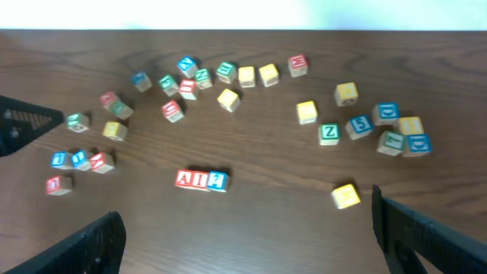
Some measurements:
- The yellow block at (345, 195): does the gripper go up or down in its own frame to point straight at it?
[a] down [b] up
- [a] down
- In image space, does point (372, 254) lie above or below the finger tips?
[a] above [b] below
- [b] below
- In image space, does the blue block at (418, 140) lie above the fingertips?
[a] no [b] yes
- [b] yes
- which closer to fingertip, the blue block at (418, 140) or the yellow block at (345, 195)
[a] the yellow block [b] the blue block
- [a] the yellow block
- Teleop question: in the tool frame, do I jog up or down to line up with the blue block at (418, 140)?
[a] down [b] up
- [a] down
